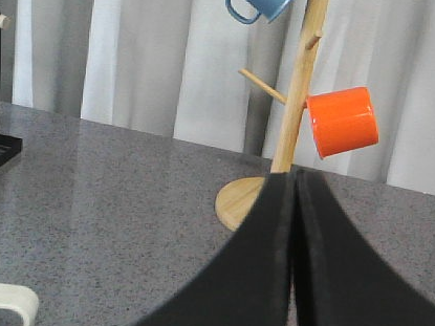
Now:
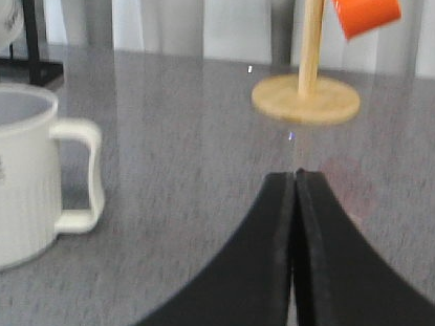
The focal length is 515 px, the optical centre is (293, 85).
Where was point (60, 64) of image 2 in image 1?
[19, 139]
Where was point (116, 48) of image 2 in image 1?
[83, 119]
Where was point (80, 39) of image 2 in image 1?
[46, 104]
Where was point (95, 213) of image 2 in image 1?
out of view
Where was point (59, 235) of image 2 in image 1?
out of view
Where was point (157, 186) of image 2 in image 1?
out of view
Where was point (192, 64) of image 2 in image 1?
[159, 147]
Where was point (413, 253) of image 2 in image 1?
out of view
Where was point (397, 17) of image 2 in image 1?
[374, 141]
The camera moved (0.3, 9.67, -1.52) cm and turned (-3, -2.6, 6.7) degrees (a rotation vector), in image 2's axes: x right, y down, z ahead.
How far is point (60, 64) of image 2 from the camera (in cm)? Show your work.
In image 1: (19, 139)
Lens distortion: small
With the camera's turn undone = (19, 139) rotated by (3, 2.6, -6.7) degrees = (56, 140)
Shift in y = 140 − 64 = 76 px
Pixels from centre = 140 − 85 = 55 px
Depth = (focal length × move down − pixels from centre × move ahead) / shift = (515 × 9.67 − 55 × (-1.52)) / 76 = (4980.05 − (-83.6)) / 76 = 5063.65 / 76 = 66.6 cm
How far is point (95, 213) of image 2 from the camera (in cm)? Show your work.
In image 1: out of view, so can't triangulate
Depth ≈ 36.0 cm
